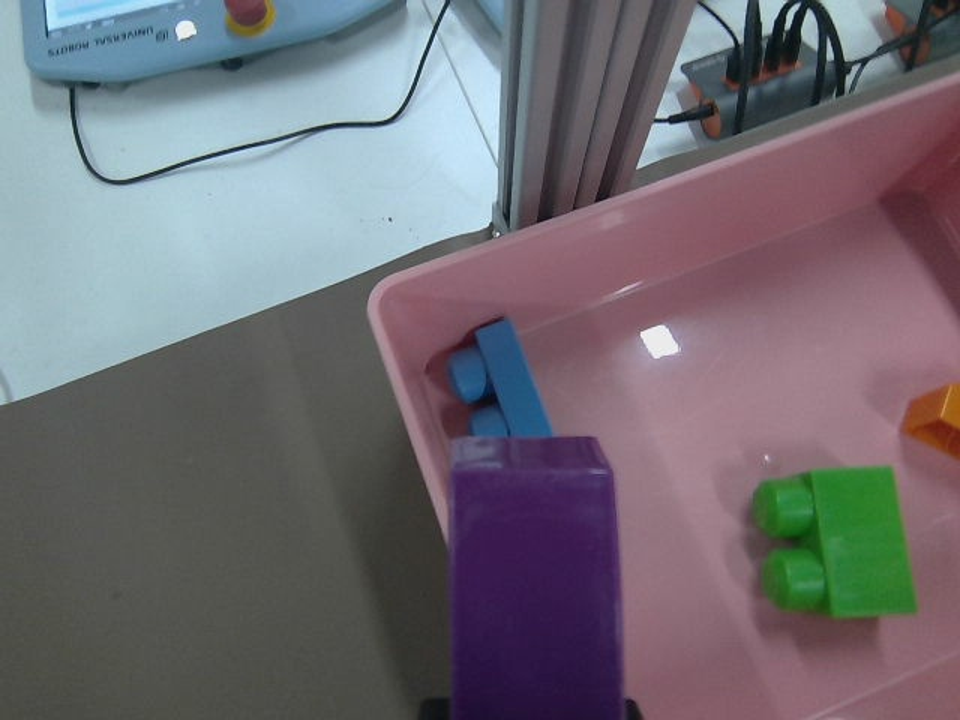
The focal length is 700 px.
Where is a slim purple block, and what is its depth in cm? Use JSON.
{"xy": [536, 600], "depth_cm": 12.1}
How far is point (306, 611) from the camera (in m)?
0.341
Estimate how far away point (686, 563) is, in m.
0.342
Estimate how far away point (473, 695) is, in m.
0.122
